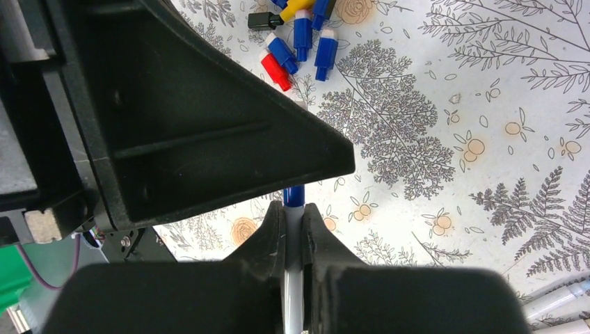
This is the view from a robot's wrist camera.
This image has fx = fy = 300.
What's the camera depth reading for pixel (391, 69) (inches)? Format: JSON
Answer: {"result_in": 9.1}
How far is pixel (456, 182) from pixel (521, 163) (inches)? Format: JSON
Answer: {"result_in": 1.6}
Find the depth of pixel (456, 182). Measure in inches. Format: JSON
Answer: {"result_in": 8.7}
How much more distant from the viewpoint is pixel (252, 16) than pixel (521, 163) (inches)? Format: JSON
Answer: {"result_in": 2.8}
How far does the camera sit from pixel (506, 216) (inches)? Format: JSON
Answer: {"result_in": 8.2}
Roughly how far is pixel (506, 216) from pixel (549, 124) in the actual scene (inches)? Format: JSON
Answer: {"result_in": 2.6}
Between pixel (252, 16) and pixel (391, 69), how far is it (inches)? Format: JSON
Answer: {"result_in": 5.3}
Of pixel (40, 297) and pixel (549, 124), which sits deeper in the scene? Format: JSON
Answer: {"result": "pixel (40, 297)"}
